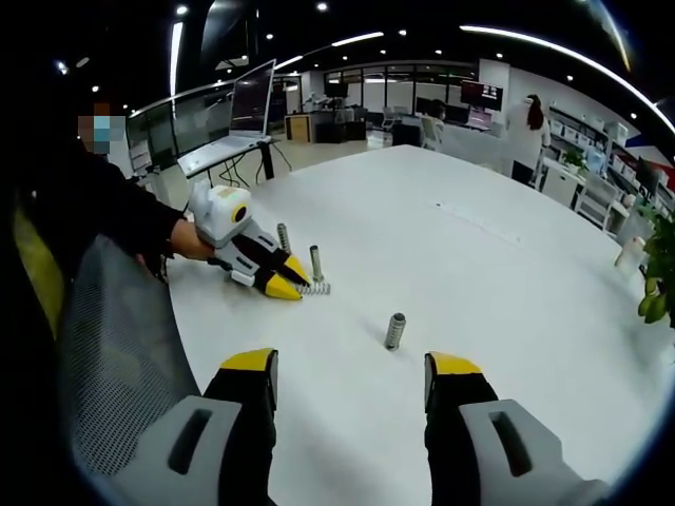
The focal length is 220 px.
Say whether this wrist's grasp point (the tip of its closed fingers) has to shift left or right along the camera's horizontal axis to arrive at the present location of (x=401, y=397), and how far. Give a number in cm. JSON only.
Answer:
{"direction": "right", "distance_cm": 5.2}

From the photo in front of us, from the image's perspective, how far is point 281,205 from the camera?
0.528 meters

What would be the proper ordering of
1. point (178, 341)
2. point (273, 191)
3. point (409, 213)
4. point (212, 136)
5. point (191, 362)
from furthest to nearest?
point (212, 136)
point (273, 191)
point (409, 213)
point (178, 341)
point (191, 362)

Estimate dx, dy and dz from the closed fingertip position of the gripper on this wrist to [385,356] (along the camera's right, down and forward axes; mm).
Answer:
(40, 50, 106)

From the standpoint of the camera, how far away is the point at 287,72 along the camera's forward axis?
14.624ft

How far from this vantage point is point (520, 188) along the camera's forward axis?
0.683 meters

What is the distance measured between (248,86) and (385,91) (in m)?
5.658

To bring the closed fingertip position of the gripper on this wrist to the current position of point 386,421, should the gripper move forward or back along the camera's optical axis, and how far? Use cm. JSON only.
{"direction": "forward", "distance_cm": 4.8}

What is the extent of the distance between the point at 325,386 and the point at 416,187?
22.27 inches

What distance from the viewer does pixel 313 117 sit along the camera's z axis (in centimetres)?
417.3

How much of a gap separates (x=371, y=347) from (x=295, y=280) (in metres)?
0.141

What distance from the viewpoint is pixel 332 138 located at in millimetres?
4516

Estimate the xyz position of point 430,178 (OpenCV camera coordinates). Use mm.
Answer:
(276, -259, 664)

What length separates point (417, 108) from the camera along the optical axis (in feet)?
13.391

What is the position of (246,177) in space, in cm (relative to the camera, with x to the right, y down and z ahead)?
(-151.2, -121.0, 298.2)

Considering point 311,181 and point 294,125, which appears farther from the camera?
point 294,125

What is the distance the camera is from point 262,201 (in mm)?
552

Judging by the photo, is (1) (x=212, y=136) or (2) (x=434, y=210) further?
(1) (x=212, y=136)

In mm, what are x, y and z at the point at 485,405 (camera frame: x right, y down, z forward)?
(44, 47, 49)

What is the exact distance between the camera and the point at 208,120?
157.27 inches

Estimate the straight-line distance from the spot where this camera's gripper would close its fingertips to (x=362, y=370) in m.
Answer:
0.113

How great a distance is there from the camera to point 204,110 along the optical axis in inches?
149.79

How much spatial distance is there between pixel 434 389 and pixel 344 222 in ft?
1.295

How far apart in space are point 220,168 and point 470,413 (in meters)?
4.148

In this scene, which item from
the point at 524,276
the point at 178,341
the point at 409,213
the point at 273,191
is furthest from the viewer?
the point at 273,191

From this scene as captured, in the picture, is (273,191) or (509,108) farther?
(509,108)

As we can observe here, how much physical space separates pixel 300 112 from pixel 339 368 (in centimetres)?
591.6
